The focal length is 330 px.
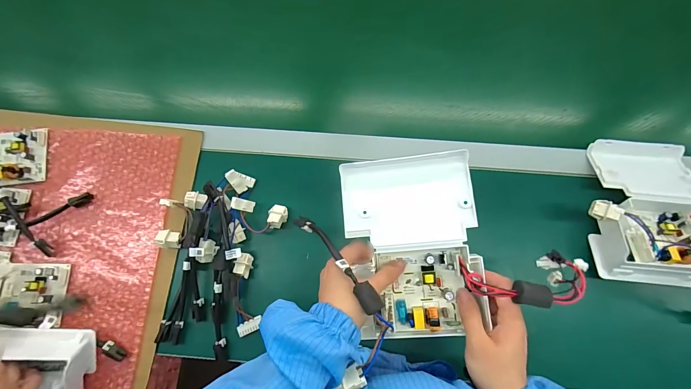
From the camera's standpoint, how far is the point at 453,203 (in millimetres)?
326

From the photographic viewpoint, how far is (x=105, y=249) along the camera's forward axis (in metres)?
0.473

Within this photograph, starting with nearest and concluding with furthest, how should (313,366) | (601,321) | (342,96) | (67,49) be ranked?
1. (313,366)
2. (601,321)
3. (342,96)
4. (67,49)

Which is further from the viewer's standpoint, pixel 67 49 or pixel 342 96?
pixel 67 49

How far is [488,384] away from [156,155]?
522 millimetres

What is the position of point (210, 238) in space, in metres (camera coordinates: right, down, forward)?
(-0.191, 0.063, 0.461)

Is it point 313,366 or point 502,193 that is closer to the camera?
point 313,366

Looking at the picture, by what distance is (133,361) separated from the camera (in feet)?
1.425

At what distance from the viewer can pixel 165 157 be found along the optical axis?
49.9 cm

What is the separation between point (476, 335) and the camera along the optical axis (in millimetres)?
306

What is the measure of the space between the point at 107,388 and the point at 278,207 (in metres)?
0.324

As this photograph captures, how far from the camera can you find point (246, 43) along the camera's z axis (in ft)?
2.883

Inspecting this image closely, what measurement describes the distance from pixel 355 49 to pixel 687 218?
82.3 cm

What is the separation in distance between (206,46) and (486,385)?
950 mm

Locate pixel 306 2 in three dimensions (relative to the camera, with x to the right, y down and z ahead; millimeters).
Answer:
(-102, -509, 862)

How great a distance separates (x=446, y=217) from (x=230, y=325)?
1.065ft

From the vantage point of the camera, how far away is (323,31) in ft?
3.014

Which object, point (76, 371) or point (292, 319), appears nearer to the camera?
point (292, 319)

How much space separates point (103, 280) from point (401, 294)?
41.8 cm

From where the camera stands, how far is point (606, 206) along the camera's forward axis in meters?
0.411

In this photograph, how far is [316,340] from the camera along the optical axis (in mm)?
267

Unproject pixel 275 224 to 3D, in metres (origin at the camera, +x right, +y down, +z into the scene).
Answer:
(-0.099, 0.042, 0.461)

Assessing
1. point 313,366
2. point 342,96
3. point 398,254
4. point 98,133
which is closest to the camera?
point 313,366
